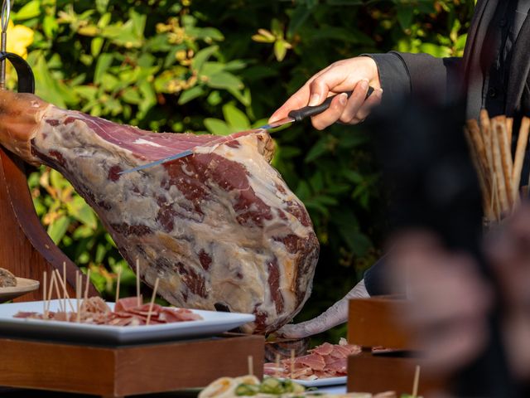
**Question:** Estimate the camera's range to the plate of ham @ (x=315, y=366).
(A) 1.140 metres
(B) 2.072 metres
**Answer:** (B) 2.072 metres

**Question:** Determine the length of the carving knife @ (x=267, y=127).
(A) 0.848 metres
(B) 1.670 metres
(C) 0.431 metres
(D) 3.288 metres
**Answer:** (C) 0.431 metres

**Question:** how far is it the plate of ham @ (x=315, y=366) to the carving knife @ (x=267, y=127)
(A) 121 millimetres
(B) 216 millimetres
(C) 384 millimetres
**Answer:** (C) 384 millimetres

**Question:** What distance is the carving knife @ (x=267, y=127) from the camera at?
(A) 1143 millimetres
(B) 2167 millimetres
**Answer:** (B) 2167 millimetres

